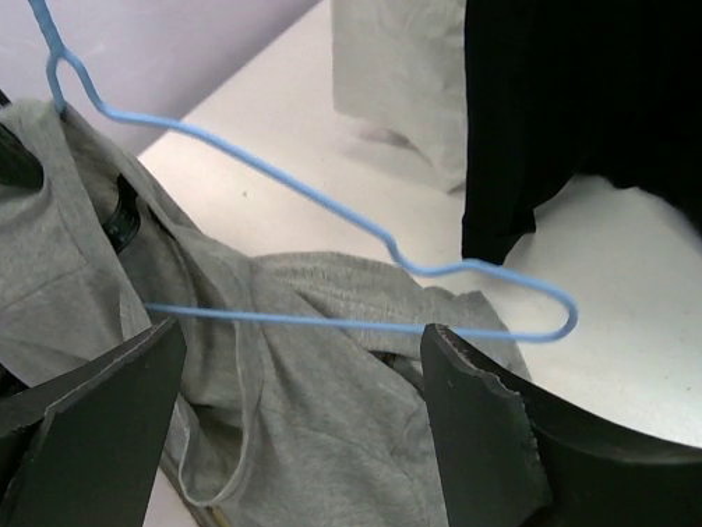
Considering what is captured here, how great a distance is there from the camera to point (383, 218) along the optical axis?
0.544 metres

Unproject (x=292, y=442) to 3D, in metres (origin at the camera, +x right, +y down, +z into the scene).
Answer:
(-0.035, 0.107, 0.322)

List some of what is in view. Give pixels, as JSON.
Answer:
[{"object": "hanger", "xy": [338, 205]}]

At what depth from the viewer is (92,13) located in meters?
0.715

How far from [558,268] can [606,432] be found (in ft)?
1.266

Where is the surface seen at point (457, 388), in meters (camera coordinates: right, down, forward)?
(0.021, 0.025, 0.110)

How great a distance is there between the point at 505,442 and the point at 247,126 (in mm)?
718

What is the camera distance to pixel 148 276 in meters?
0.285

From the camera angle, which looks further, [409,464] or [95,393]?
[409,464]

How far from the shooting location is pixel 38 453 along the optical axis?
0.232 feet

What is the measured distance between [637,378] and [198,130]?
1.957ft

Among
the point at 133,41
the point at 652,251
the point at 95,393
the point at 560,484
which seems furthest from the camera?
the point at 133,41

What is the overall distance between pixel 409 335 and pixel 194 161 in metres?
0.483

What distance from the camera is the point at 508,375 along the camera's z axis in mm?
107

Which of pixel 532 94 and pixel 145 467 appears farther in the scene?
pixel 532 94

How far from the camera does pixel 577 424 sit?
0.269 feet

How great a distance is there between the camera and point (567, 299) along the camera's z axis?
41.5 centimetres

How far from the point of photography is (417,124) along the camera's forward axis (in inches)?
20.06
